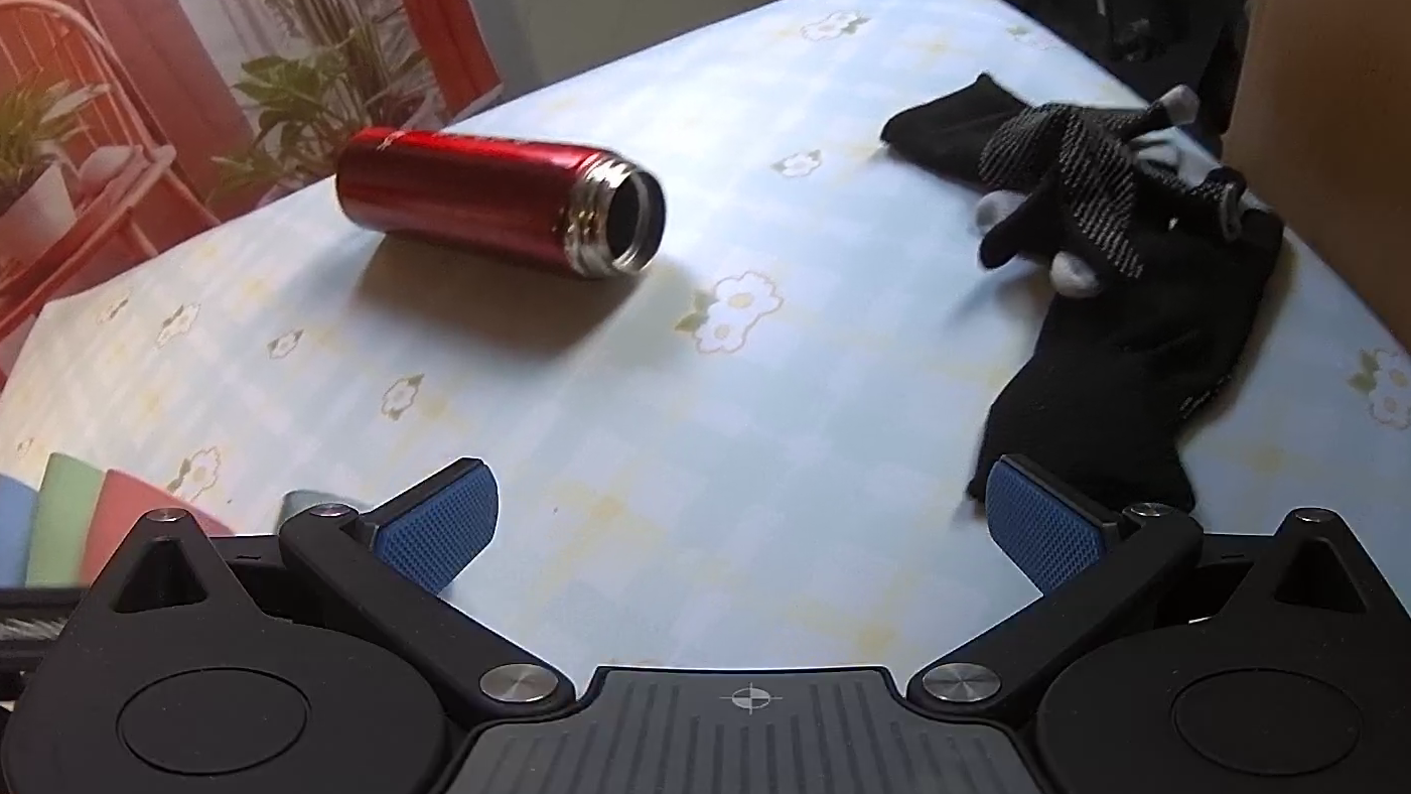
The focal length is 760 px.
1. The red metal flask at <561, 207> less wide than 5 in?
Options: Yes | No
Yes
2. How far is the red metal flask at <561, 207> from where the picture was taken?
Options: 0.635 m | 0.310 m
0.310 m
